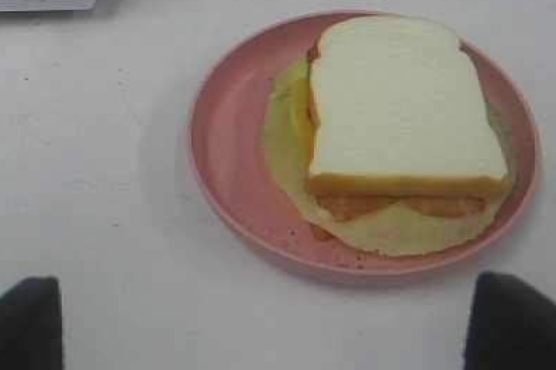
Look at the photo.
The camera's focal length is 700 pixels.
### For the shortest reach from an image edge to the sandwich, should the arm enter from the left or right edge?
Right

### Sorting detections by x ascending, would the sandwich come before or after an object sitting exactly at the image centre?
After

